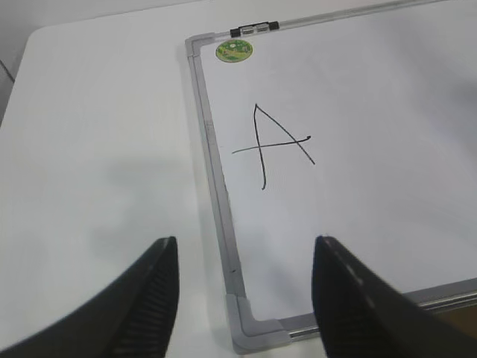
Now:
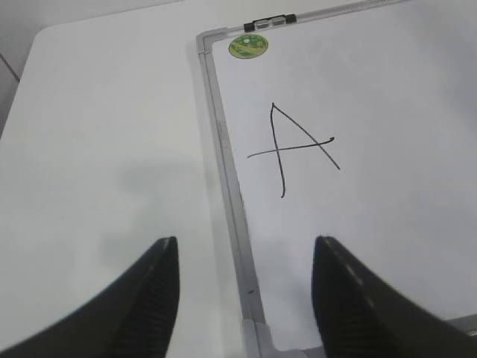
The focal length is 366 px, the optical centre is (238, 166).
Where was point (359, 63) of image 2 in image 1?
[335, 68]
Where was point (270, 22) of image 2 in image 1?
[255, 29]
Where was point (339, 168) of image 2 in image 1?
[314, 164]
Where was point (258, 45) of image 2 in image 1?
[243, 49]
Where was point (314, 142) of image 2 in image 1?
[292, 139]
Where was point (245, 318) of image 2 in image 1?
[228, 293]
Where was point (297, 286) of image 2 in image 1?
[274, 267]
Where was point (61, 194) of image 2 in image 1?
[59, 186]
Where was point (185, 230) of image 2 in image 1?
[174, 221]
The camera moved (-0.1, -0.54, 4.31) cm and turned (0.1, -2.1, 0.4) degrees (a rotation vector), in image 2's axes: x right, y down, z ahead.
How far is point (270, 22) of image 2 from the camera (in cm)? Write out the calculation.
In image 1: (255, 29)
Lens distortion: small
Corrected for the turn = (255, 29) rotated by (-0.1, 2.1, -0.4) degrees = (267, 29)
Disparity in y = 29 − 22 = 7 px, too small to triangulate
Estimated depth ≈ 61.5 cm
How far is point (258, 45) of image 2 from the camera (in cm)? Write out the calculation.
In image 1: (243, 49)
Lens distortion: small
Corrected for the turn = (243, 49) rotated by (-0.1, 2.1, -0.4) degrees = (256, 49)
Disparity in y = 49 − 45 = 4 px, too small to triangulate
Estimated depth ≈ 58.3 cm
